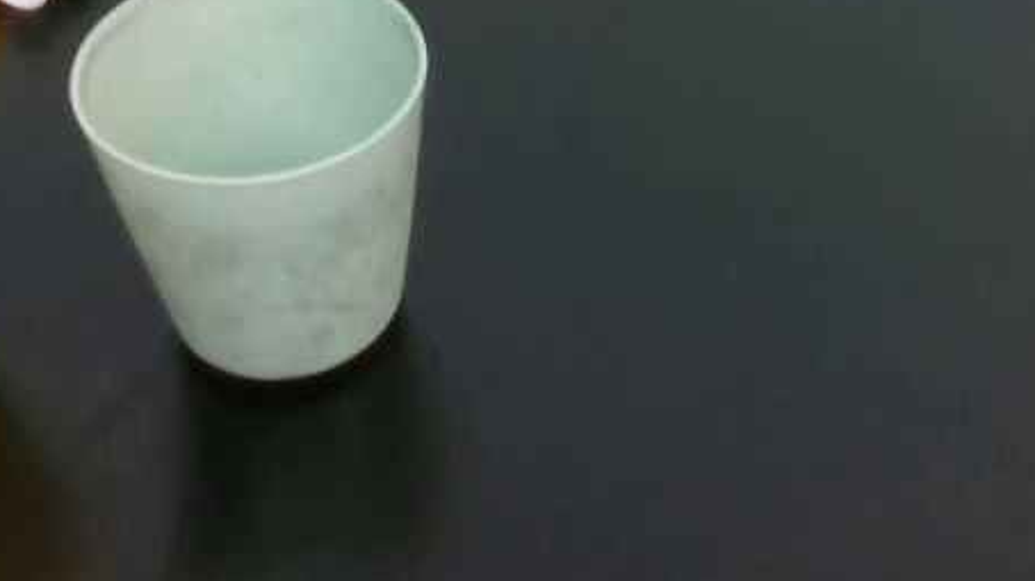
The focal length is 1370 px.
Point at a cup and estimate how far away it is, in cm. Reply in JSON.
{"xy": [247, 96], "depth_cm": 37.7}
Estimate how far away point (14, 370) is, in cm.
36.4
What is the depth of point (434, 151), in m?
0.436
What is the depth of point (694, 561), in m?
0.338
